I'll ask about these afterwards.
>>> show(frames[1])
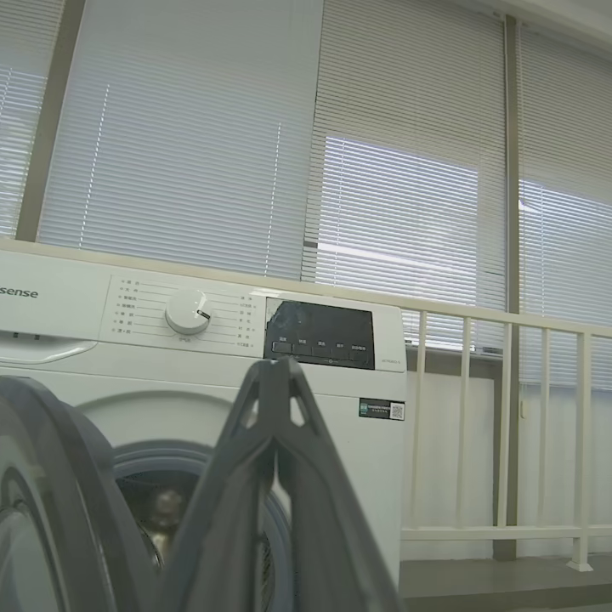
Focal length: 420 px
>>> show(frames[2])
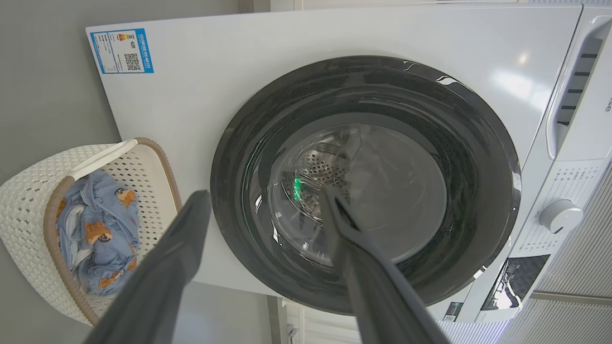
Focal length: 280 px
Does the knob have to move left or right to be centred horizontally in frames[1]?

Right

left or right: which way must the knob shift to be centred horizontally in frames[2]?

Left

